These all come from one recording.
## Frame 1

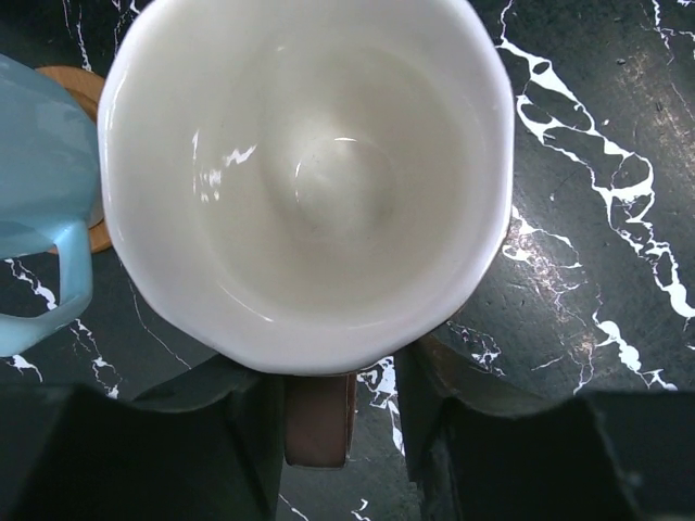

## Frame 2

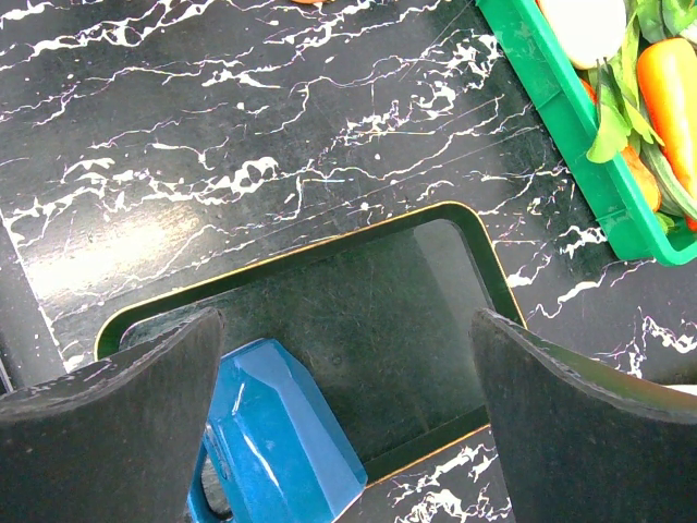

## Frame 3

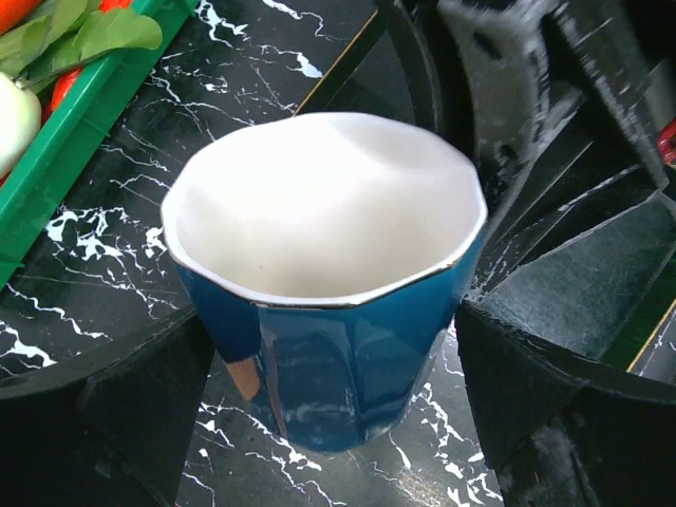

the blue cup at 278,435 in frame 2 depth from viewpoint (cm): 25
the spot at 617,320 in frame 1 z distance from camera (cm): 20
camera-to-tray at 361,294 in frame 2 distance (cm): 35
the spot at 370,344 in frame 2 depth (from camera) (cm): 35
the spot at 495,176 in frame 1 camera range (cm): 9
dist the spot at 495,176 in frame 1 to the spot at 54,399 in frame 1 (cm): 8
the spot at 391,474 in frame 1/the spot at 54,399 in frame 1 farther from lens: spot at 391,474 in frame 1
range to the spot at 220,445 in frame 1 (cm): 7
